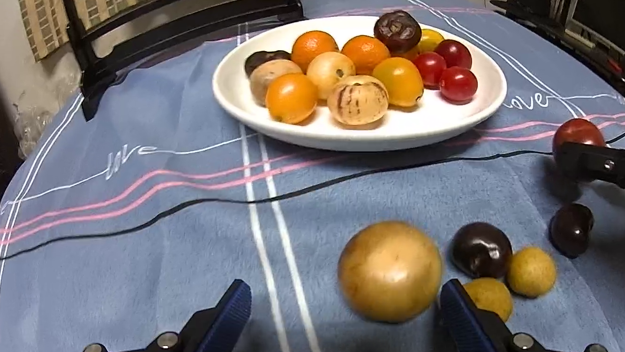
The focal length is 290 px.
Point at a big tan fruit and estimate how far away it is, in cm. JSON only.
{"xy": [389, 271], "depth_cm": 10.9}
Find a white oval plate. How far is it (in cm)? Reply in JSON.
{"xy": [359, 137], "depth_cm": 14.8}
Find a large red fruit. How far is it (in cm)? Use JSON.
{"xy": [577, 135], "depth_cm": 13.1}
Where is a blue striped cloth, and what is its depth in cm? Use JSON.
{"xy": [134, 235], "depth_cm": 15.0}
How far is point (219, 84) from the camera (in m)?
0.197
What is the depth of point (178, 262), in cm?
13.9
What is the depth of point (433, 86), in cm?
22.9
